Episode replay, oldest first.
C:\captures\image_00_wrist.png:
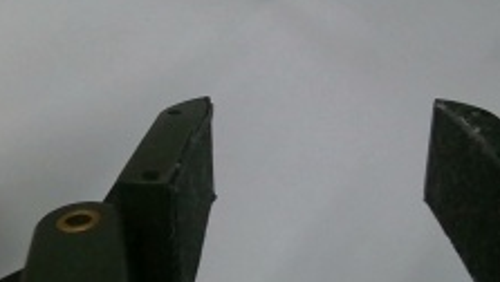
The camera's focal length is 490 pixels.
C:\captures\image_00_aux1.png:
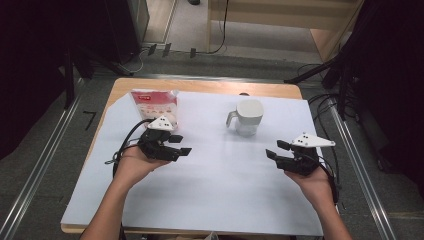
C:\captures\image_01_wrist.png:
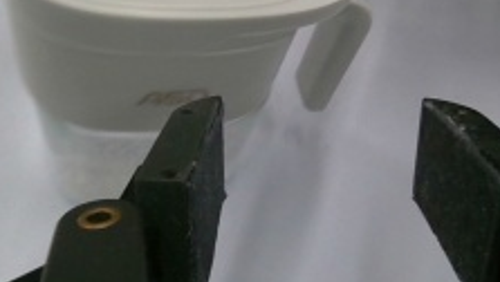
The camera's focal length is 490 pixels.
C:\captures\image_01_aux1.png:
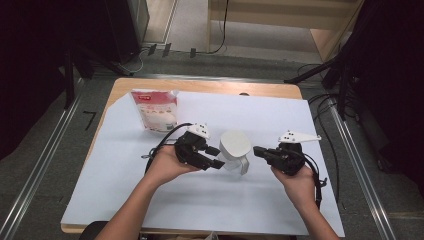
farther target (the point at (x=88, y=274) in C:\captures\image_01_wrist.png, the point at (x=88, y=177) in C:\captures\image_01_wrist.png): The point at (x=88, y=177) in C:\captures\image_01_wrist.png.
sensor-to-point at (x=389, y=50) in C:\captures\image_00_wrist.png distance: 26.0 centimeters.
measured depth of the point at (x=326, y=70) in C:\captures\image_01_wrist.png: 24.7 centimeters.
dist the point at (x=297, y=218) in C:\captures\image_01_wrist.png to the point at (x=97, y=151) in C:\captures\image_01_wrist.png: 8.7 centimeters.
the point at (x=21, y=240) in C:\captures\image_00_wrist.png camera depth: 19.8 centimeters.
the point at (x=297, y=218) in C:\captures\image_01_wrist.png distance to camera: 20.9 centimeters.
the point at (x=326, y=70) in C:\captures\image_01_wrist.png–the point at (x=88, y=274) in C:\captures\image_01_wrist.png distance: 20.1 centimeters.
